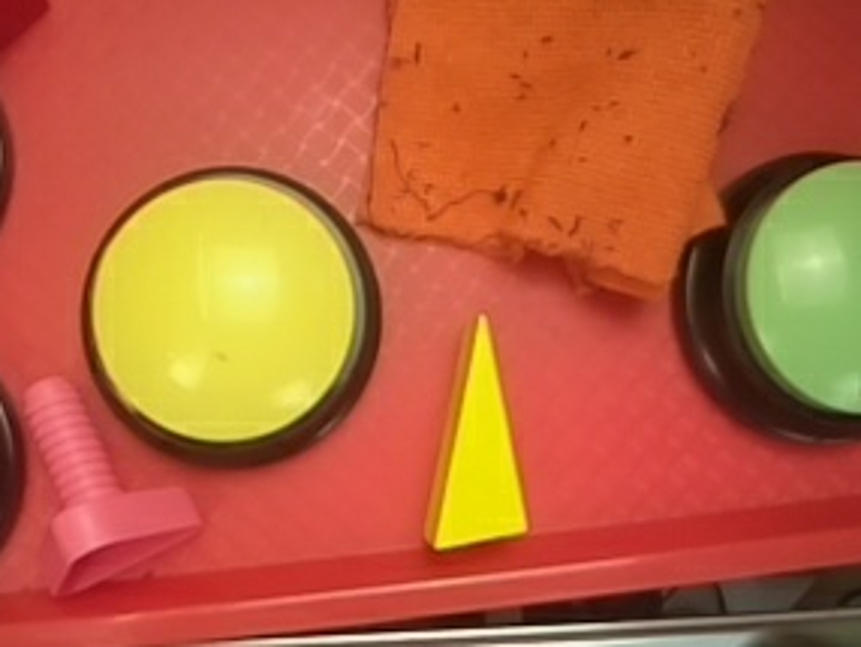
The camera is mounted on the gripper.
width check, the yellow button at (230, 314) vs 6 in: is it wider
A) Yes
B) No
B
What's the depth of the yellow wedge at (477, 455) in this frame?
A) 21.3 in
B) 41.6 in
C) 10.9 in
C
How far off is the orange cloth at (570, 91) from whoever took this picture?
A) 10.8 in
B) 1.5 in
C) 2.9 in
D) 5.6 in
A
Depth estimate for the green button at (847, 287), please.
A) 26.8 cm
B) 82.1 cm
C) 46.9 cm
A
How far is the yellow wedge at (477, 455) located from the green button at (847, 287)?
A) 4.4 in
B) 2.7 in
A
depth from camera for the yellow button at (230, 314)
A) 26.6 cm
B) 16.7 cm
A
